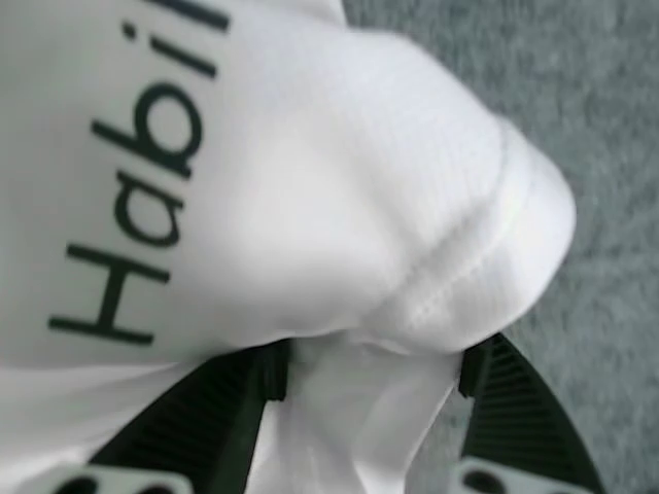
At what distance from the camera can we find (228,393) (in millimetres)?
105

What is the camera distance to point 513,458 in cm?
8.6

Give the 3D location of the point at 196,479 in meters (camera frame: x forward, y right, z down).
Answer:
(0.084, -0.023, 0.042)

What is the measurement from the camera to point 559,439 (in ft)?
0.292

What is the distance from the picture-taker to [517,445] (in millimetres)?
88

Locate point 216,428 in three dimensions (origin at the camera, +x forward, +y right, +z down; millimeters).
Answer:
(95, -22, 38)

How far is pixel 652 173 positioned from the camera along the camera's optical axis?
0.143 metres

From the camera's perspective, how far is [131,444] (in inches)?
3.41

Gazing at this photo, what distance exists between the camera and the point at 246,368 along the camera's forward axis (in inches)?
4.45

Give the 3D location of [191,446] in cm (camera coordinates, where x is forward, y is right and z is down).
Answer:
(9.0, -2.5, 3.9)

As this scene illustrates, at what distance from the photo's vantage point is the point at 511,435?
0.091m

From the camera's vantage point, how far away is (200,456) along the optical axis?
88mm
